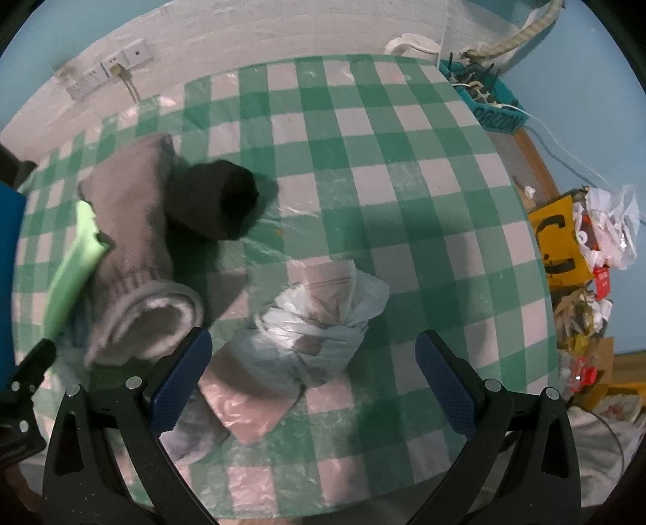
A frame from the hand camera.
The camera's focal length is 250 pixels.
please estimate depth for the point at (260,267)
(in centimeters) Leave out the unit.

17.2

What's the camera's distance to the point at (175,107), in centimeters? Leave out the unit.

19.4

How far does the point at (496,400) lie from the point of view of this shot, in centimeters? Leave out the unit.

5.3

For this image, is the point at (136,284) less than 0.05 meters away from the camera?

no

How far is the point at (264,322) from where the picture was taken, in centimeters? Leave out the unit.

12.2

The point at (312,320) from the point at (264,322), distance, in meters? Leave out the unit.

0.025

